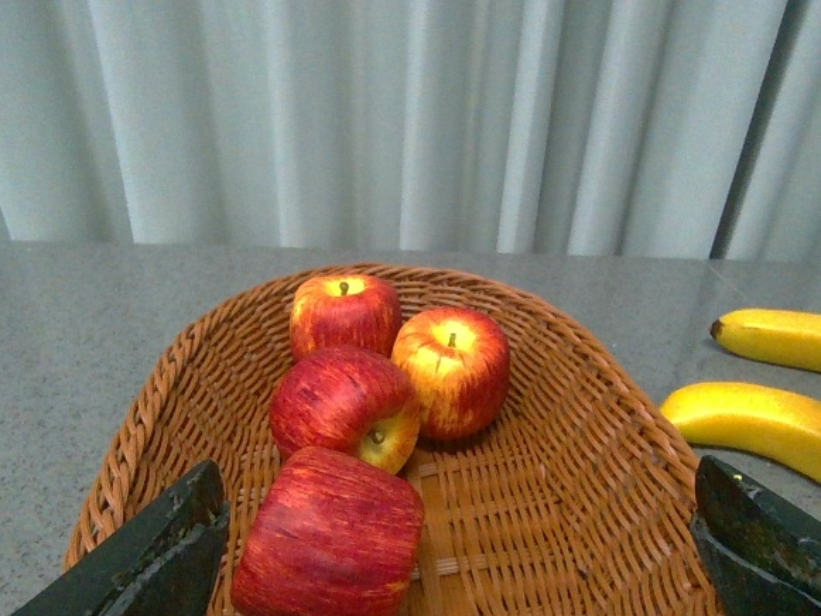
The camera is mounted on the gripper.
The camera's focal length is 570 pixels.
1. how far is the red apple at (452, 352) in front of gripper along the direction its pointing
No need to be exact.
Around 17cm to go.
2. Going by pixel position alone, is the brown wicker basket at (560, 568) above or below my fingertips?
In the picture, the brown wicker basket at (560, 568) is below the fingertips.
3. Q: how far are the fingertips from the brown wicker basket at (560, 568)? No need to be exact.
I estimate 18cm.
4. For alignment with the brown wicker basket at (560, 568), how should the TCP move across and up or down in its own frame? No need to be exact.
The in-plane displacement from the gripper axis to the brown wicker basket at (560, 568) amounts to 6cm right and 14cm down.
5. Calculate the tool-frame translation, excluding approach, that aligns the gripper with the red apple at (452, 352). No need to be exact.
In the tool frame, pointing the fingers straight at the red apple at (452, 352) calls for a shift of 2cm right and 8cm down.
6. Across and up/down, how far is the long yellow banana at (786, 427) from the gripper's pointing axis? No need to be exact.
To line the gripper up with the long yellow banana at (786, 427) in its own frame, it should move 21cm right and 13cm down.
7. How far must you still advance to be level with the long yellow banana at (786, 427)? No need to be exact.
18cm along the approach axis.
